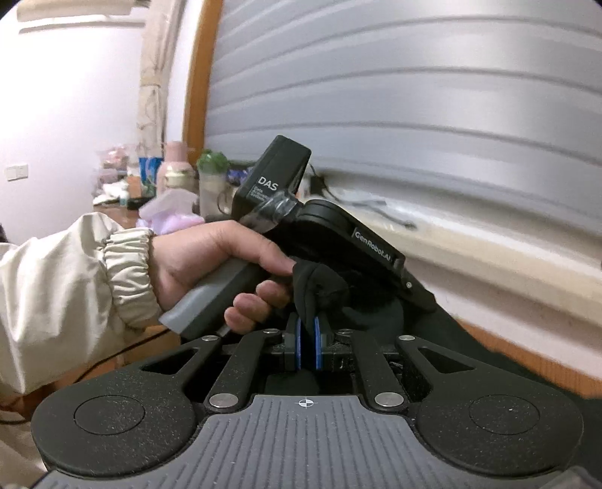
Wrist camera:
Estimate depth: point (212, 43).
95.9cm.
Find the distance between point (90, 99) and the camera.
118.3cm.
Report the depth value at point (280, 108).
70.3cm.
